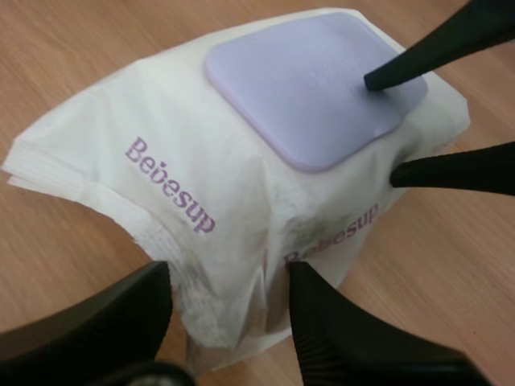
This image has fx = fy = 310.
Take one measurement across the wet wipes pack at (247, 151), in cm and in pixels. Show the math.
True span ≈ 13.3 cm
Endpoints: (155, 55), (353, 261)
Apparent span = √((353 − 155)² + (261 − 55)²) = 286 px
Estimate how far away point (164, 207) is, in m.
0.125
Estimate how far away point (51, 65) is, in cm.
18.7
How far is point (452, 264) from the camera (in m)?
0.205
